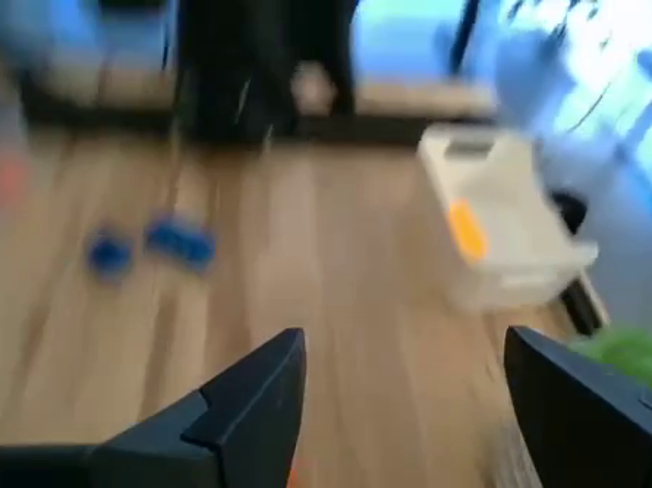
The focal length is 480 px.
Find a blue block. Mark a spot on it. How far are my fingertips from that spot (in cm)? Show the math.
Where the fingertips would meet: pixel (410, 346), depth ~ 10.9 cm
Blue block: pixel (175, 239), depth ~ 47.4 cm
Forward = object depth - fingertip depth = 47.4 - 10.9 = 36.5 cm
Right of the fingertips ~ -20.0 cm
Down from the fingertips ~ -4.4 cm
Total distance = sqrt(forward**2 + right**2 + down**2) = sqrt(36.5**2 + (-20.0)**2 + (-4.4)**2) = 41.9 cm
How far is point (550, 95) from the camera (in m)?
2.533
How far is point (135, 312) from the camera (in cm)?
42.3
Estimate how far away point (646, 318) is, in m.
1.672
